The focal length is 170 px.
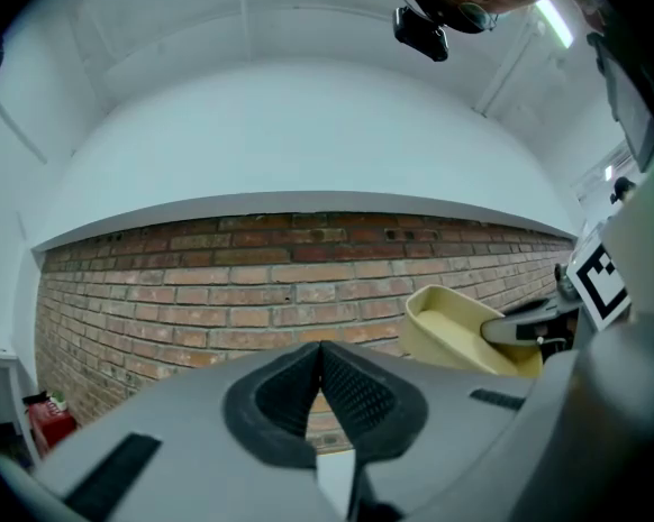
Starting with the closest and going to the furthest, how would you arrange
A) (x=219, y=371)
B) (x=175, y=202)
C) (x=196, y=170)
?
(x=219, y=371) → (x=175, y=202) → (x=196, y=170)

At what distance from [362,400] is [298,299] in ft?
1.251

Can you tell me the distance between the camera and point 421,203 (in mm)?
463

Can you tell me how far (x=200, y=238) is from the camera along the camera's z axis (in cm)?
45.3

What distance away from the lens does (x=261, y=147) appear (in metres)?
0.415

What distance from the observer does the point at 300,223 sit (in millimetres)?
508

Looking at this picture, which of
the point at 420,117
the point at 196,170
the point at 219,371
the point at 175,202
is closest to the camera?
the point at 219,371

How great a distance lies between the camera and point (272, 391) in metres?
0.062

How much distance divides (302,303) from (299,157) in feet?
1.298

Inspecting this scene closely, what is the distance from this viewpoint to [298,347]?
98 mm

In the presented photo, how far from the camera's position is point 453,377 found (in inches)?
2.21

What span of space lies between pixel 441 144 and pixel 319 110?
0.521 m

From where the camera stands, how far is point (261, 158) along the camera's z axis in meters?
0.400

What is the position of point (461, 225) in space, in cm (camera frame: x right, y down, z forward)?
(56.5, -15.0, 60.6)

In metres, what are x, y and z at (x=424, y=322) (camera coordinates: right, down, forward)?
(0.130, 0.082, 0.203)

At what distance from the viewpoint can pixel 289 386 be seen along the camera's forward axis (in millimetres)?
74

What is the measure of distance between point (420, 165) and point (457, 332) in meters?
0.520

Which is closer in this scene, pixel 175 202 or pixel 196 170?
pixel 175 202

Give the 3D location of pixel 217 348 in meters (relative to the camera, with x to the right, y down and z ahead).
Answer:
(-0.284, 0.231, 0.365)

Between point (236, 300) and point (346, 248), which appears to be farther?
point (346, 248)

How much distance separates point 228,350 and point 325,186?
1.587 feet

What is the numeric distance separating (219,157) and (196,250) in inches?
11.39

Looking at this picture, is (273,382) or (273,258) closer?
(273,382)
